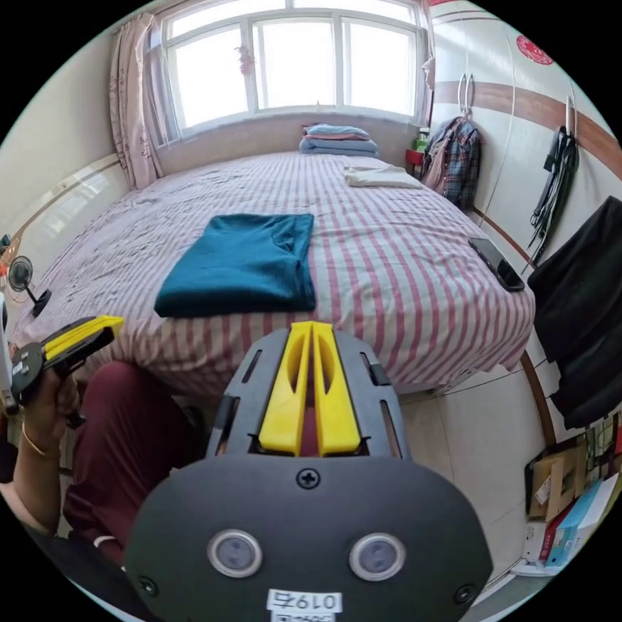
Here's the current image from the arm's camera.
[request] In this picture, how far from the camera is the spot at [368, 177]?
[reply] The distance from the camera to the spot at [368, 177] is 78.7 cm.
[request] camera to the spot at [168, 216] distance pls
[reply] The spot at [168, 216] appears at a camera distance of 75.1 cm.
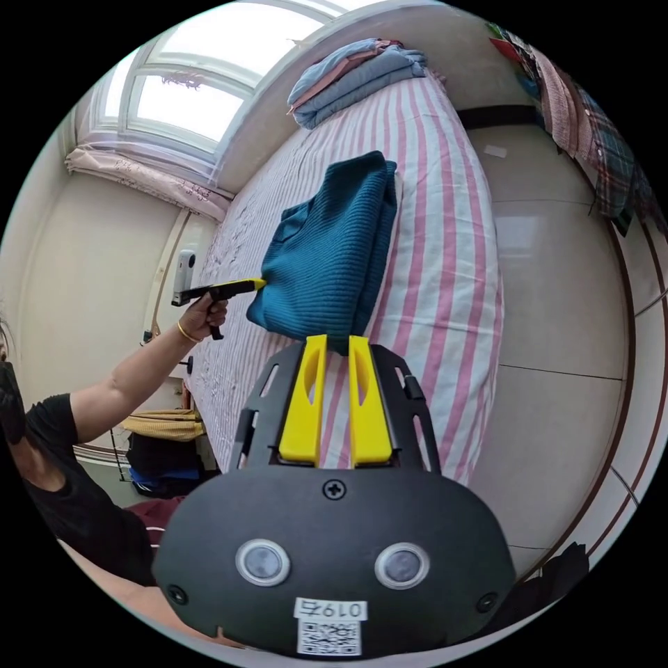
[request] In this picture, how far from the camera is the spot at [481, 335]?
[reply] The distance from the camera to the spot at [481, 335] is 17.9 cm.
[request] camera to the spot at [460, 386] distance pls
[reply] The spot at [460, 386] appears at a camera distance of 18.0 cm.
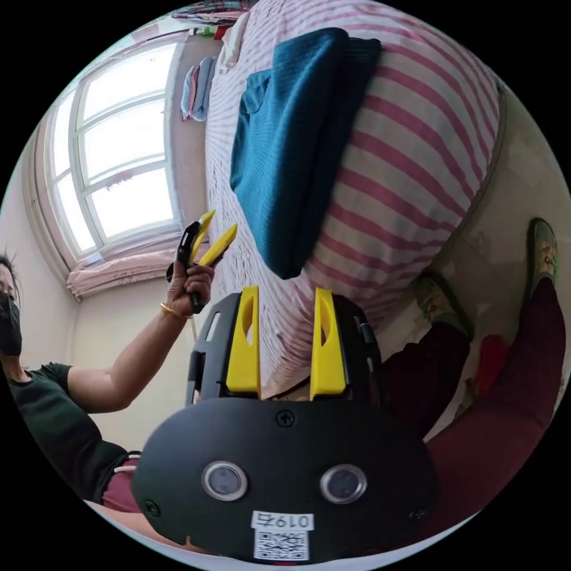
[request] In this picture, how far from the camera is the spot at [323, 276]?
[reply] The distance from the camera to the spot at [323, 276] is 22.2 cm.
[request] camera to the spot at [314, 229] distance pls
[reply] The spot at [314, 229] appears at a camera distance of 17.4 cm.
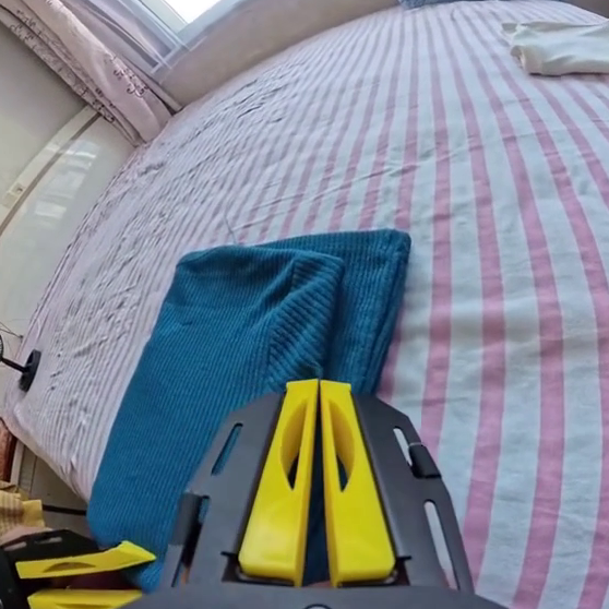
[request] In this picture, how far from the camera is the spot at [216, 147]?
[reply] The distance from the camera to the spot at [216, 147] is 82.3 cm.
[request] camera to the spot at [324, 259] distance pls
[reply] The spot at [324, 259] appears at a camera distance of 25.5 cm.
